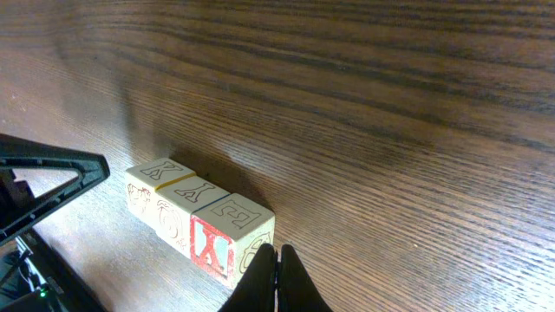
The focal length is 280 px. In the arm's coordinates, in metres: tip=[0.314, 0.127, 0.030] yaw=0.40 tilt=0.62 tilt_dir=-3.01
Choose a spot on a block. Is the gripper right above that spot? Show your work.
Block: pixel (231, 224)
Going straight down, the gripper lands at: (329, 209)
Offset right in the image: about -0.040 m
Offset up in the image: about -0.009 m
Image right, in the arm's axes = (cos(yaw), sin(yaw)) = (cos(0.40), sin(0.40)) = (0.921, 0.389)
Image up, in the arm's axes = (-sin(yaw), cos(yaw)) = (-0.389, 0.921)
Move = offset right * image right + offset up * image up = -0.040 * (0.921, 0.389) + (-0.009) * (-0.389, 0.921) = (-0.033, -0.024) m
New position = tip + move = (0.314, 0.127) + (-0.033, -0.024) = (0.281, 0.103) m
Length of the move = sqrt((-0.033)^2 + (-0.024)^2) = 0.041 m
Lined up (within 0.02 m)? 0.041 >= 0.02, so no
